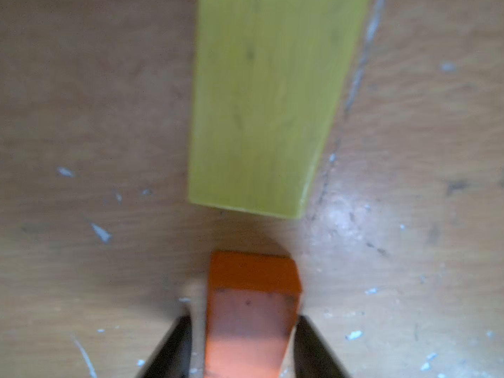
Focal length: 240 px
[request] Please find the distance between the short orange block @ column 252, row 310 and the gripper's fingertips. Answer in a sentence.
[reply] The gap from the gripper tips to the short orange block @ column 252, row 310 is around 1.1 in.
